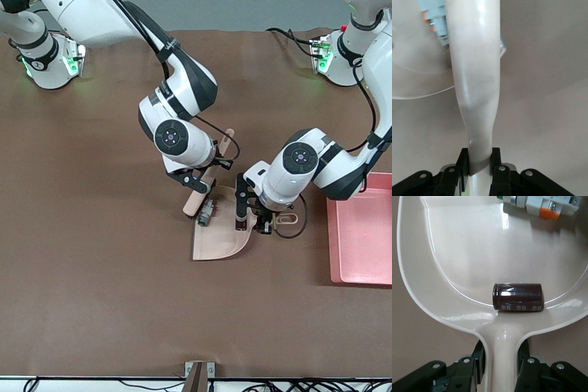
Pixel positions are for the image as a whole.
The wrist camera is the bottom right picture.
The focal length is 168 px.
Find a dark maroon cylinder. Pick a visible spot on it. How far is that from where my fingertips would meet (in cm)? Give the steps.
Where the fingertips would meet: at (502, 354), depth: about 16.4 cm
Dark maroon cylinder: at (517, 297), depth: about 18.1 cm
Forward = object depth - fingertip depth = 18.1 - 16.4 = 1.7 cm
Right of the fingertips: about 1.5 cm
Down from the fingertips: about -5.5 cm
Straight-line distance = sqrt(forward^2 + right^2 + down^2) = sqrt(1.7^2 + 1.5^2 + (-5.5)^2) = 5.9 cm
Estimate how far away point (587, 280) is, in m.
0.179
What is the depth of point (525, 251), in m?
0.194
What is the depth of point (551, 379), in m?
0.107
